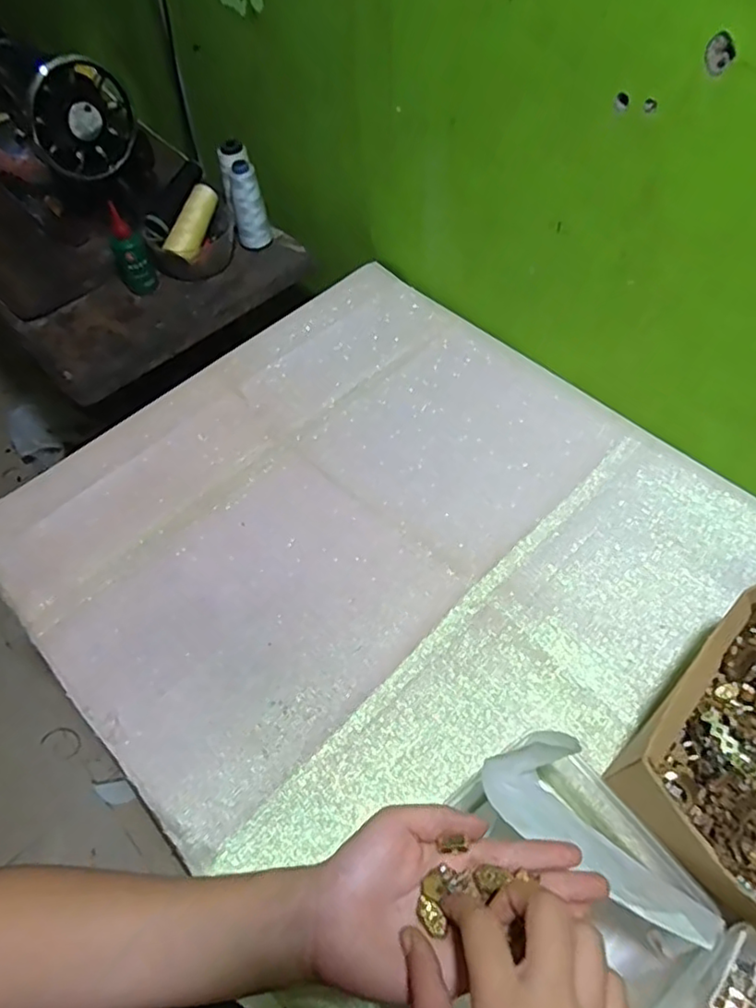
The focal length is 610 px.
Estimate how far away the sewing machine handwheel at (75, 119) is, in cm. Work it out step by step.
Endpoints: (82, 56), (82, 183)
Physical size ≈ 16.0 cm
Size in pixels = 183 - 56 = 127 px
Distance from the camera = focal length * physical size / size in pixels = 610 * 16.0 / 127 = 76.9 cm
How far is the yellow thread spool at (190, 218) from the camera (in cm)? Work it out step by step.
Endpoints: (213, 188), (176, 256)
Physical size ≈ 10.5 cm
Size in pixels = sqrt((213 - 176)^2 + (256 - 188)^2) = 77 px
Distance from the camera = focal length * physical size / size in pixels = 610 * 10.5 / 77 = 83.2 cm
